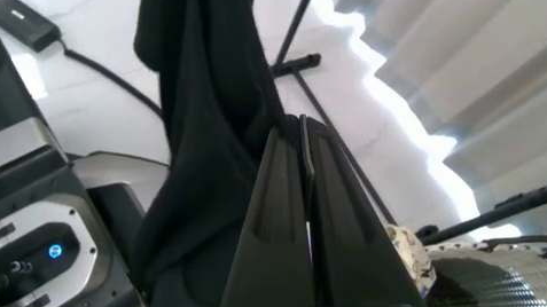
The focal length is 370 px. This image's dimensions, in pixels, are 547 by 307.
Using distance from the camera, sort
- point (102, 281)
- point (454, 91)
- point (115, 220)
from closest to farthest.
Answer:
point (102, 281) < point (115, 220) < point (454, 91)

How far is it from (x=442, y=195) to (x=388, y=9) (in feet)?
2.29

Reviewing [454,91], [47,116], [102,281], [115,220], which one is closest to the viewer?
[102,281]

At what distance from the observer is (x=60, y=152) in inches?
20.38

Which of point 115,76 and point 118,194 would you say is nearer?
point 118,194

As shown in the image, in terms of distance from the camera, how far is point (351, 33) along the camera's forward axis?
1477mm

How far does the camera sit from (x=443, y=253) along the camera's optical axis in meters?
0.69

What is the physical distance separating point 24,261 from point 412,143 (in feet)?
3.92

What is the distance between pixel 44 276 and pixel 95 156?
1.166 feet

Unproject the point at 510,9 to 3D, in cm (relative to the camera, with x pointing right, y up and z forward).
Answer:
(65.1, 39.5, 99.6)

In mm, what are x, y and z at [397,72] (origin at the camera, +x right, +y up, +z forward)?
(465, 305, 1383)

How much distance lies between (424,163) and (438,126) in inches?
5.50

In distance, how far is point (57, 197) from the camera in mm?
498

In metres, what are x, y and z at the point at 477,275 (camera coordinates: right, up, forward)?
(0.480, -0.287, 0.880)

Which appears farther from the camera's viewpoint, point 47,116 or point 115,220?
point 47,116

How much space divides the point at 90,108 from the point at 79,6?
36.7 cm

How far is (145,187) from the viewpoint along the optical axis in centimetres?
76.5

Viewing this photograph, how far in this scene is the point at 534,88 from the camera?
1.01m

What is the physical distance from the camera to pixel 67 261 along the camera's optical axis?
47.6 cm

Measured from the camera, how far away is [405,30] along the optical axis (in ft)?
4.35

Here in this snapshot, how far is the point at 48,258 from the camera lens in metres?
0.48

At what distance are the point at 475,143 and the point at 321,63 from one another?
1.948 ft

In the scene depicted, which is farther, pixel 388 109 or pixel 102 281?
pixel 388 109
